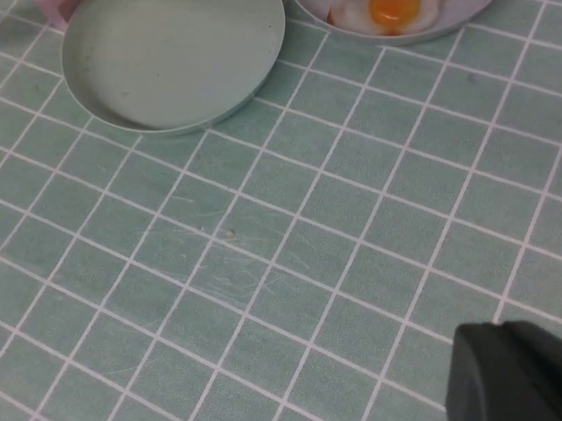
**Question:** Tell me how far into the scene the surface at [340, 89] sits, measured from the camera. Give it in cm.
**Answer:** 49.4 cm

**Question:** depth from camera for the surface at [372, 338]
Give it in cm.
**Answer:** 40.4 cm

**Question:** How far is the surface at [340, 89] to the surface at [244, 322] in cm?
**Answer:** 20.0 cm

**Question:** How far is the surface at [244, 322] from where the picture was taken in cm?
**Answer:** 42.0 cm

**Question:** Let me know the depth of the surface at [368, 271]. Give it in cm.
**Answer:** 42.4 cm

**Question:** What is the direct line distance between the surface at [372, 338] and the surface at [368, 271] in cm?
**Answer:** 4.6 cm

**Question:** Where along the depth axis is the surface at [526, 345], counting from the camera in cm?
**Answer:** 10.0 cm

